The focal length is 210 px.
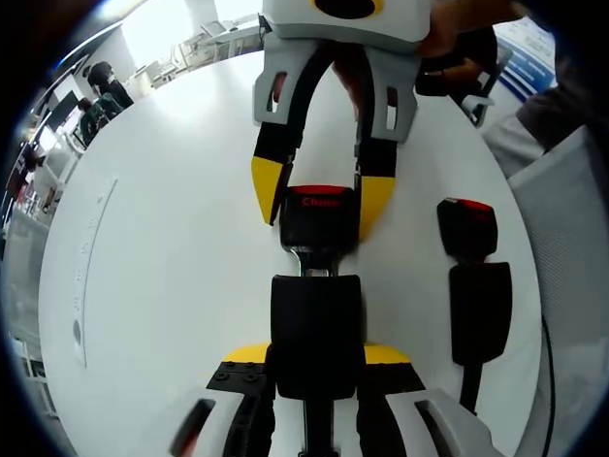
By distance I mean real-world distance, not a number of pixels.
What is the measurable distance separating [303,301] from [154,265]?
14.7cm

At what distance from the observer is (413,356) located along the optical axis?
0.10 meters

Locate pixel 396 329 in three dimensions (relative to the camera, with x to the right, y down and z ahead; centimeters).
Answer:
(6.1, 6.6, 11.5)

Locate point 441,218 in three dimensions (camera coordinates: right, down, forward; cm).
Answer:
(10.7, -1.0, 13.5)

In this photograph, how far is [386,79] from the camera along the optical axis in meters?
0.09

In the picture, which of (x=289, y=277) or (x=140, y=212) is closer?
(x=289, y=277)

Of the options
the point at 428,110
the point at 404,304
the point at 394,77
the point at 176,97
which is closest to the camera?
the point at 394,77

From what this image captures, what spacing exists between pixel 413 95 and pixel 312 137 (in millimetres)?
115

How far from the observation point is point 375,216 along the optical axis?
12.7 cm

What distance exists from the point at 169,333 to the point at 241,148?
0.19 meters

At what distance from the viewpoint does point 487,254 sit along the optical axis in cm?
11.2

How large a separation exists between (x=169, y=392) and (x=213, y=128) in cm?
28.8

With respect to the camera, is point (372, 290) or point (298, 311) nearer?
point (298, 311)

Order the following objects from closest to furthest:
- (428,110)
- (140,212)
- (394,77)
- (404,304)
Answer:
(394,77) < (404,304) < (140,212) < (428,110)

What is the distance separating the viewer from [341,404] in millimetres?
96

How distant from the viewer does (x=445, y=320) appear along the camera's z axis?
0.365 ft

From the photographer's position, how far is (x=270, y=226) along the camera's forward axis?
15.4 centimetres

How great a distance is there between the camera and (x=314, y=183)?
0.17 m

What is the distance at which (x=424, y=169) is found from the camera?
0.17m

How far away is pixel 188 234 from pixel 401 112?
185 millimetres

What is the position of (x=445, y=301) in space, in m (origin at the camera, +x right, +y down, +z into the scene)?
(0.103, 0.051, 0.117)

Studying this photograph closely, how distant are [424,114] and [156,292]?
358mm

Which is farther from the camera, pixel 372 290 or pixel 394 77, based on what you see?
pixel 372 290
